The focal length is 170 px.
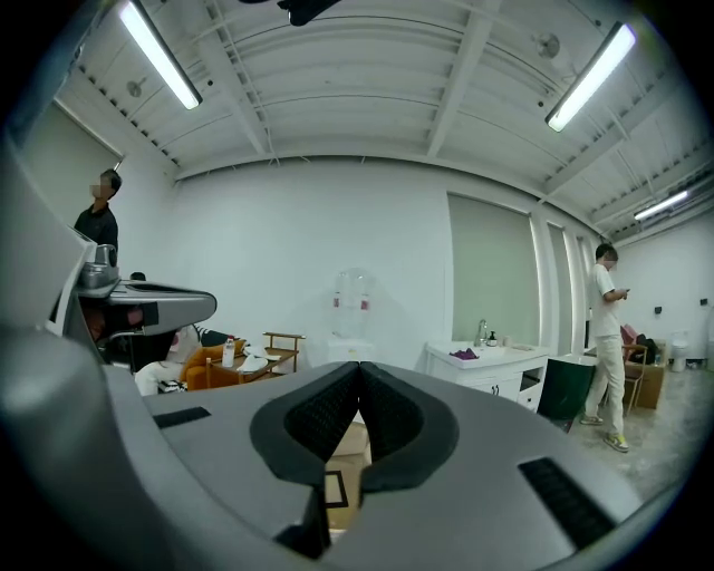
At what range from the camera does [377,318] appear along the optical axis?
1.445 metres

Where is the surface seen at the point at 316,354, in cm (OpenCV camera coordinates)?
(-39.6, 67.2, 141.1)

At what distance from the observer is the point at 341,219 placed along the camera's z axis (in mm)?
1638

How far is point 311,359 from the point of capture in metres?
1.401

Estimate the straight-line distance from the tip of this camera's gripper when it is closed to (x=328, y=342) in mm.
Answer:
1008

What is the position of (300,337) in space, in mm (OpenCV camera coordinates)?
(-509, 495, 1346)

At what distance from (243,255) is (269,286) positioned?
0.494 m

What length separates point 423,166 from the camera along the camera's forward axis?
175.0cm

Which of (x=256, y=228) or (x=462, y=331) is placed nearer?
(x=462, y=331)

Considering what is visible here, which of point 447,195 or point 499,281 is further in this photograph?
point 447,195

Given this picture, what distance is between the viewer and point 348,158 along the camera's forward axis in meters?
1.797

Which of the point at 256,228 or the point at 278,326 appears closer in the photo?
the point at 278,326

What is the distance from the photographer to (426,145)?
4.950 ft

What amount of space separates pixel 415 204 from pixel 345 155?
1084 mm

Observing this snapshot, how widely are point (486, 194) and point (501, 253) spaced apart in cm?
76.0

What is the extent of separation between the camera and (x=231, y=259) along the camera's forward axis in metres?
1.602

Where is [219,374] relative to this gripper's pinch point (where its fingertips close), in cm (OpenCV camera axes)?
(-97.8, 61.0, 76.9)

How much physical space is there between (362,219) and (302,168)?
1053 millimetres

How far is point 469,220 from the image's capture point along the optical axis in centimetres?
170.2

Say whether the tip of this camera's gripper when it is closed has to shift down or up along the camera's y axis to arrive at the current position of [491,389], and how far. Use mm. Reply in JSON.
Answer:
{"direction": "down", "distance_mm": 709}

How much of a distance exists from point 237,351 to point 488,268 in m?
2.633

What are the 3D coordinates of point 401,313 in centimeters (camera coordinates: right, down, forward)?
(35.9, 30.7, 144.8)

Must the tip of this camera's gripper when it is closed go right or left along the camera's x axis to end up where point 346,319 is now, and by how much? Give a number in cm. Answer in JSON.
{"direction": "left", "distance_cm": 8.6}

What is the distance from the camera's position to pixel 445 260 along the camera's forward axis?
1.531 metres

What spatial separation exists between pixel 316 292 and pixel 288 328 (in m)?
0.428
